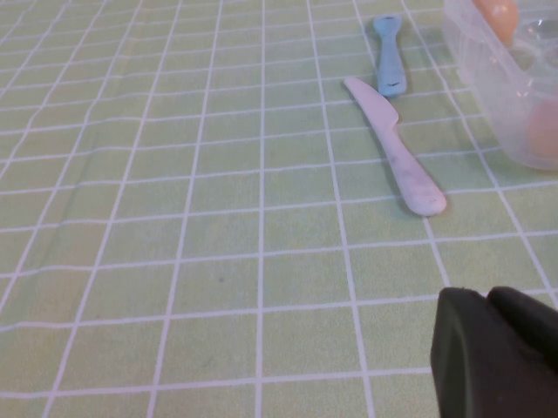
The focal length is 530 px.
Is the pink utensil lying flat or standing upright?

It is lying flat on the tiles.

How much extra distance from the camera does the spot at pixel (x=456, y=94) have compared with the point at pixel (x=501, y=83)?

about 7.2 cm

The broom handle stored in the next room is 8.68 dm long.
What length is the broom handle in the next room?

8.68 dm

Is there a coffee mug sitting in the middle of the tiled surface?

No, there isn't.

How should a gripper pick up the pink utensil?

Close the jaws gently across its narrow middle and lift it straight up.

